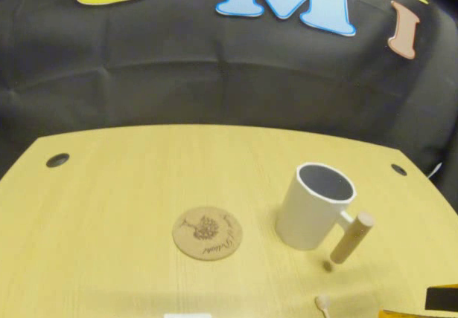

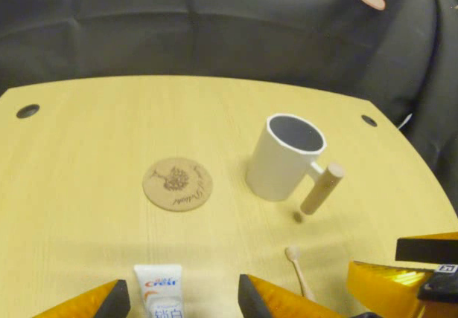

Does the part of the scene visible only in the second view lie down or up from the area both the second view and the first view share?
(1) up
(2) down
(2) down
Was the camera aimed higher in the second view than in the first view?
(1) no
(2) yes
(1) no
